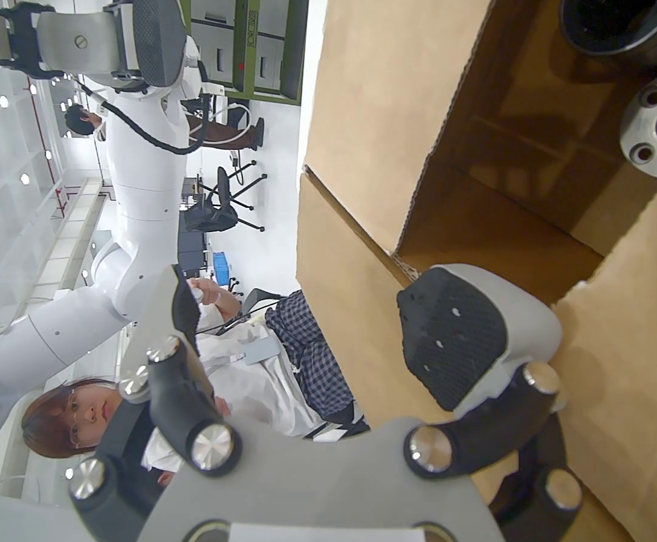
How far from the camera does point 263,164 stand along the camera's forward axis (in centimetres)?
295.1

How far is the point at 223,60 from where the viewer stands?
1.552 metres

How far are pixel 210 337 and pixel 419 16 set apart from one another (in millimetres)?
933

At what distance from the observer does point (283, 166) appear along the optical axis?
251.9 cm

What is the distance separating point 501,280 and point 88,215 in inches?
271.71

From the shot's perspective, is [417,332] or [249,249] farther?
[249,249]

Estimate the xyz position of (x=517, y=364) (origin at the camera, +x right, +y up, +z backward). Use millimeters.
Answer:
(48, -24, -72)

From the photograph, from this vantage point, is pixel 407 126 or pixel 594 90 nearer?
pixel 407 126

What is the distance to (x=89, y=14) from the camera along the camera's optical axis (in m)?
0.172

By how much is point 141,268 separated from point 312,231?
0.327m

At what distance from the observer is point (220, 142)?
8.414 ft

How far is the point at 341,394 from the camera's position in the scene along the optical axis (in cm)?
84.6

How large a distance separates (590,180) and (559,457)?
18.9 centimetres

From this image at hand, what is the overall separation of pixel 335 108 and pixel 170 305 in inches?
5.33

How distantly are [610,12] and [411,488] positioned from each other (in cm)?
19.8

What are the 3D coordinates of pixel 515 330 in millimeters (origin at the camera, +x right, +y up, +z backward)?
(46, -15, -70)

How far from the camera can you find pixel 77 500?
0.186 feet

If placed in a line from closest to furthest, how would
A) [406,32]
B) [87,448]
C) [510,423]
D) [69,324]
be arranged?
1. [510,423]
2. [406,32]
3. [69,324]
4. [87,448]

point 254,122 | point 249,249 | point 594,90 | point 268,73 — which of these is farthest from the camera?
point 249,249

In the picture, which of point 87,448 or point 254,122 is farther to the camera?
point 254,122

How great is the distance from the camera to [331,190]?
18.4 cm

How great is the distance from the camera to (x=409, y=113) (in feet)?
0.375

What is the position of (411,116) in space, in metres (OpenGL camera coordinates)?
(0.034, 0.064, -0.113)
